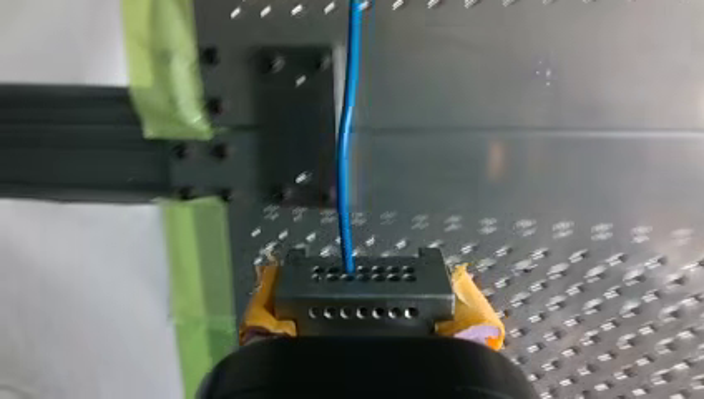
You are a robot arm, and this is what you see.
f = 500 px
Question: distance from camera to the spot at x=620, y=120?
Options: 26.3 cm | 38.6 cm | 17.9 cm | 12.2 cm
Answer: 26.3 cm

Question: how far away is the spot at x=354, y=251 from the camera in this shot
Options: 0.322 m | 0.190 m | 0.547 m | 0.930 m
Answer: 0.322 m

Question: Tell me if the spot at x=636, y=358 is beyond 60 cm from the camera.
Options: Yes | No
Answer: No

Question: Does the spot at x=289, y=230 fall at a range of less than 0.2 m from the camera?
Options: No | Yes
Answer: No

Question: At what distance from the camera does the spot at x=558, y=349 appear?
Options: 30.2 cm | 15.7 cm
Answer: 30.2 cm

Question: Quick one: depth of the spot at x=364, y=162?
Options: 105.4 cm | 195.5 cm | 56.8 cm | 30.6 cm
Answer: 30.6 cm

